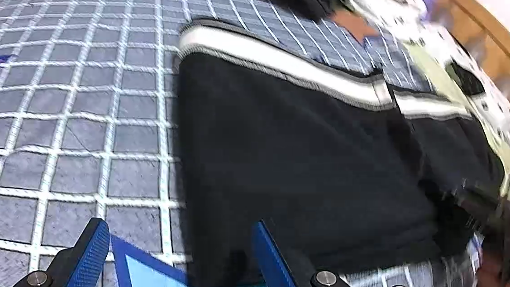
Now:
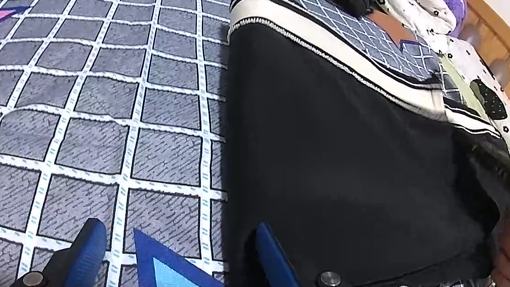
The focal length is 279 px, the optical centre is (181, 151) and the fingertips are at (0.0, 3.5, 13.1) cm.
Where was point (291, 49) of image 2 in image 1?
[227, 68]
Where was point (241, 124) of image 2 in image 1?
[191, 144]
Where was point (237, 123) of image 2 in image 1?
[188, 144]
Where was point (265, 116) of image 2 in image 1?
[209, 137]
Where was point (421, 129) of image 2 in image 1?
[366, 121]
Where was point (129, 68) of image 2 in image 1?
[100, 108]
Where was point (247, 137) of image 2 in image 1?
[193, 156]
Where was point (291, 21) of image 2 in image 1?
[228, 43]
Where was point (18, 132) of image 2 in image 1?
[18, 170]
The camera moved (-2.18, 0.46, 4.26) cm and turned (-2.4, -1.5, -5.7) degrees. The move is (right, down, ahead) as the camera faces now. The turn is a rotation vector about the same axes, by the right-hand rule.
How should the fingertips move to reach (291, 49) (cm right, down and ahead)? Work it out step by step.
In image 1: (227, 68)
Lens distortion: too large to triangulate
Estimated depth ≈ 18.9 cm
Right of the camera ≈ 8.3 cm
Down from the camera ≈ -7.7 cm
From the fingertips = (right, down, depth) - fingertips = (8.3, -7.7, 18.9) - (0.0, 3.5, 13.1) = (8.3, -11.2, 5.8) cm
If I closed now, would that point be between the fingertips? no
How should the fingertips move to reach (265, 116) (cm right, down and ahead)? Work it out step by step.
In image 1: (209, 137)
Lens distortion: small
With the camera's turn undone = (209, 137) rotated by (2.4, 1.5, 5.7) degrees = (218, 128)
Parallax in x = 218 - 265 = -47 px
Pixels from centre = 218 - 181 = 37 px
Depth = (focal length × move right - pixels from centre × move ahead) / parallax = (279 × (-2.18) - 37 × 4.26) / (-47) = (-608.22 - 157.62) / (-47) = -765.84 / (-47) = 16.3 cm
Right of the camera ≈ 5.1 cm
Down from the camera ≈ -2.2 cm
From the fingertips = (right, down, depth) - fingertips = (5.1, -2.2, 16.3) - (0.0, 3.5, 13.1) = (5.1, -5.7, 3.2) cm
If I closed now, would that point be between the fingertips? no
